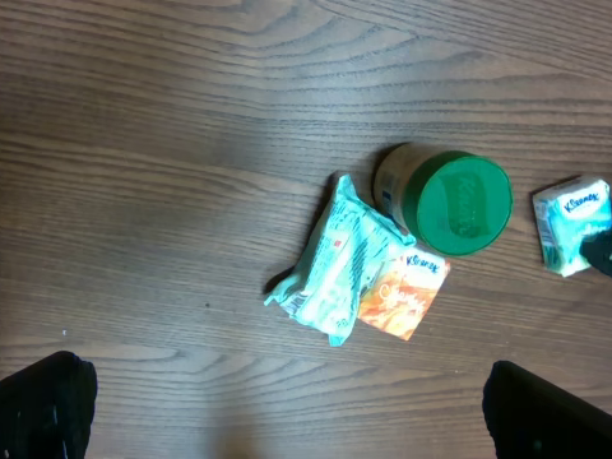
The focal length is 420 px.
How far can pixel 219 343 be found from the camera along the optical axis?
356 millimetres

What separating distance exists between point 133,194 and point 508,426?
0.943ft

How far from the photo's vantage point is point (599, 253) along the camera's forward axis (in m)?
0.35

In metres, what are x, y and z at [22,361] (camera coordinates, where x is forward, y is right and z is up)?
(0.330, -0.236, -0.110)

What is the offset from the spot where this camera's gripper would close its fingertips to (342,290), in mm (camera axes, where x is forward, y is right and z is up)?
(233, 33, -14)

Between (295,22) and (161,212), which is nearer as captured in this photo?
(295,22)

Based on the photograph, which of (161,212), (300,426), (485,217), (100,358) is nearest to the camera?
(485,217)

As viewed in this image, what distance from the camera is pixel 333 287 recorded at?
32.5cm

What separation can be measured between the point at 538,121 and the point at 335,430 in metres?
0.33

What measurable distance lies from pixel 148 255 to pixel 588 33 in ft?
1.27

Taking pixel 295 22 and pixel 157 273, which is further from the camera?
pixel 157 273

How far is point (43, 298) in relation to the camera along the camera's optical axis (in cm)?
31.9

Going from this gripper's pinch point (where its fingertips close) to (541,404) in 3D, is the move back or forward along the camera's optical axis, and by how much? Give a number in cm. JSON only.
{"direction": "back", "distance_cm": 1.7}

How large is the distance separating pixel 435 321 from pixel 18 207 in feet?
1.18

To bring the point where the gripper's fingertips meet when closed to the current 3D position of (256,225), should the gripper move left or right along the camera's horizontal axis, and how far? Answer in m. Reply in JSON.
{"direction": "left", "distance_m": 0.034}

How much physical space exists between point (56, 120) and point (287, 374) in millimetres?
279

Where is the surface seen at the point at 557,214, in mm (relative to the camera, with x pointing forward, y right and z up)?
(343, 204, 12)

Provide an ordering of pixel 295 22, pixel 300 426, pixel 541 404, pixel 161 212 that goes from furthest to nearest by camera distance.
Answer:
pixel 300 426, pixel 161 212, pixel 295 22, pixel 541 404

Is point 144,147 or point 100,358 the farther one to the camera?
point 100,358

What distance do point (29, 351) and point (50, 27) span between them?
25.0 centimetres

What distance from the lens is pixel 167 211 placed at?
0.32 m

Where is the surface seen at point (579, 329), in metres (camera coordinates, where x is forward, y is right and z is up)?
(0.418, 0.270, -0.099)

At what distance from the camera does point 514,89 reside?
1.099ft

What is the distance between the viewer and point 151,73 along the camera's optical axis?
0.938 ft

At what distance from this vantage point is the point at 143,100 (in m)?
0.29

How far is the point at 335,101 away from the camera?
0.31 meters

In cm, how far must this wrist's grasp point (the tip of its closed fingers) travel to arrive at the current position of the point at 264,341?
27.7
